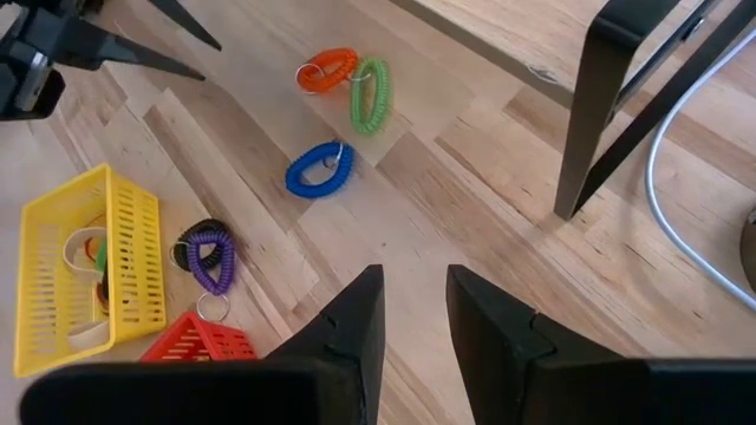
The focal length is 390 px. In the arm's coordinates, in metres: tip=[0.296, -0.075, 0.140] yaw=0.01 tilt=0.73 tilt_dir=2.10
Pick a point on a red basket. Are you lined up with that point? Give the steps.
Red basket: at (177, 344)
Going straight down, the gripper lands at: (499, 298)
Gap right in the picture ≈ -0.213 m
Gap up in the picture ≈ -0.032 m
Picture right, in the arm's axes = (cos(yaw), sin(yaw)) = (cos(0.01), sin(0.01)) = (1.000, 0.010)
Picture up, in the arm's axes = (-sin(yaw), cos(yaw)) = (-0.010, 1.000)
Move = gap right × picture right + gap up × picture up = -0.213 × (1.000, 0.010) + (-0.032) × (-0.010, 1.000) = (-0.213, -0.034) m
Goal = tip + move = (0.296, -0.075) + (-0.213, -0.034) = (0.083, -0.109) m
Distance to move = √((-0.213)² + (-0.034)²) = 0.216 m
Lined up (within 0.02 m)? 0.216 ≥ 0.02, so no
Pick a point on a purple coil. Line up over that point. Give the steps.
Purple coil: at (219, 237)
Going straight down, the gripper lands at: (499, 298)
Gap right in the picture ≈ -0.216 m
Gap up in the picture ≈ 0.049 m
Picture right, in the arm's axes = (cos(yaw), sin(yaw)) = (cos(0.01), sin(0.01)) = (1.000, 0.010)
Picture up, in the arm's axes = (-sin(yaw), cos(yaw)) = (-0.010, 1.000)
Move = gap right × picture right + gap up × picture up = -0.216 × (1.000, 0.010) + 0.049 × (-0.010, 1.000) = (-0.216, 0.047) m
Goal = tip + move = (0.296, -0.075) + (-0.216, 0.047) = (0.080, -0.028) m
Distance to move = √((-0.216)² + 0.047²) = 0.221 m
Lined up to begin with (within 0.02 m)? 0.221 ≥ 0.02, so no
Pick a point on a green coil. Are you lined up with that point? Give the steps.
Green coil: at (371, 66)
Going straight down, the gripper lands at: (499, 298)
Gap right in the picture ≈ -0.086 m
Gap up in the picture ≈ 0.185 m
Picture right, in the arm's axes = (cos(yaw), sin(yaw)) = (cos(0.01), sin(0.01)) = (1.000, 0.010)
Picture up, in the arm's axes = (-sin(yaw), cos(yaw)) = (-0.010, 1.000)
Move = gap right × picture right + gap up × picture up = -0.086 × (1.000, 0.010) + 0.185 × (-0.010, 1.000) = (-0.088, 0.184) m
Goal = tip + move = (0.296, -0.075) + (-0.088, 0.184) = (0.208, 0.109) m
Distance to move = √((-0.088)² + 0.184²) = 0.204 m
Lined up (within 0.02 m)? 0.204 ≥ 0.02, so no
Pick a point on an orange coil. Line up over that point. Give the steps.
Orange coil: at (315, 82)
Going straight down, the gripper lands at: (499, 298)
Gap right in the picture ≈ -0.134 m
Gap up in the picture ≈ 0.178 m
Picture right, in the arm's axes = (cos(yaw), sin(yaw)) = (cos(0.01), sin(0.01)) = (1.000, 0.010)
Picture up, in the arm's axes = (-sin(yaw), cos(yaw)) = (-0.010, 1.000)
Move = gap right × picture right + gap up × picture up = -0.134 × (1.000, 0.010) + 0.178 × (-0.010, 1.000) = (-0.136, 0.177) m
Goal = tip + move = (0.296, -0.075) + (-0.136, 0.177) = (0.160, 0.102) m
Distance to move = √((-0.136)² + 0.177²) = 0.223 m
Lined up to begin with (within 0.02 m)? 0.223 ≥ 0.02, so no
